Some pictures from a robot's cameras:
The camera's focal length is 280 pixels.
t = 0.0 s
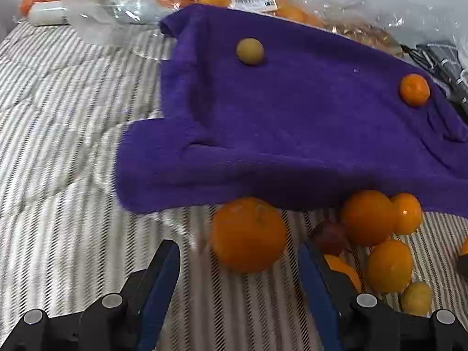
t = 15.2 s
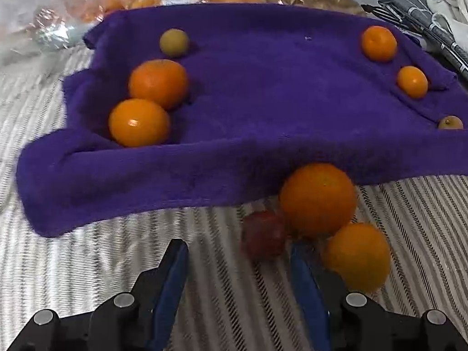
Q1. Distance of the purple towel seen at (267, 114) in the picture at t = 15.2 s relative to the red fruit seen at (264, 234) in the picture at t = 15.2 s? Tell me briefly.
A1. Somewhere around 0.098 m.

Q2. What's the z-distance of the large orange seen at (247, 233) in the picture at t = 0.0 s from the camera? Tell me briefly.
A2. Estimated at 0.134 m.

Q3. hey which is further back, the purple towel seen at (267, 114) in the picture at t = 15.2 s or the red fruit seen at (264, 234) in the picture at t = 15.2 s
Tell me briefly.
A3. The farther one is the purple towel.

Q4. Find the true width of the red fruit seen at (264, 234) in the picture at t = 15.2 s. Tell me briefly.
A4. About 0.021 m.

